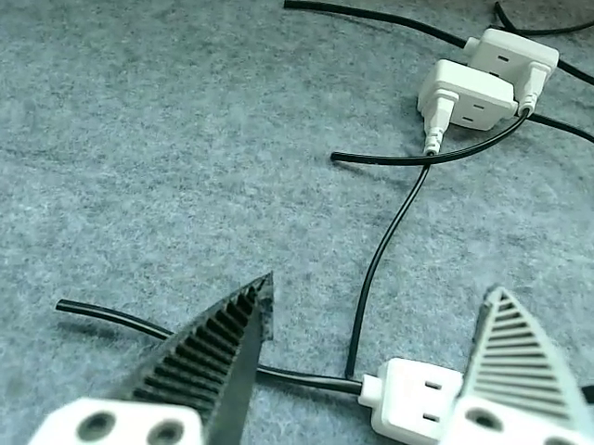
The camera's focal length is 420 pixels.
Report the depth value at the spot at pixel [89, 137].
220 mm
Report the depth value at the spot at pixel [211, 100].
244 mm
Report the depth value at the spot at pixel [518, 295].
212 mm
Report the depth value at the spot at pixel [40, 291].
180 mm
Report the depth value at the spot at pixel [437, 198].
233 mm
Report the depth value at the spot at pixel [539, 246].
227 mm
